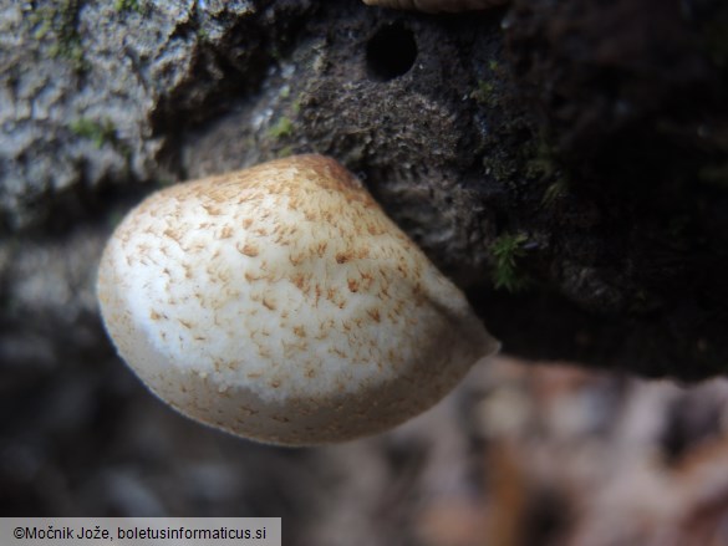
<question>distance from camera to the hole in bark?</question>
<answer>Its depth is about 85 millimetres.</answer>
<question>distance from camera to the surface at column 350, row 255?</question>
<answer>Its depth is about 81 millimetres.</answer>
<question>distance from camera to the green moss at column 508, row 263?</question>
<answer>Its depth is about 87 millimetres.</answer>
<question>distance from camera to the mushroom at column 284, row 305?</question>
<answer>Its depth is about 78 millimetres.</answer>
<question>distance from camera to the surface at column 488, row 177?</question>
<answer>Its depth is about 82 millimetres.</answer>
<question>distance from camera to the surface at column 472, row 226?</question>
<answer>Its depth is about 87 millimetres.</answer>
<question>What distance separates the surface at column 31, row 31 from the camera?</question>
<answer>That's 93 millimetres.</answer>
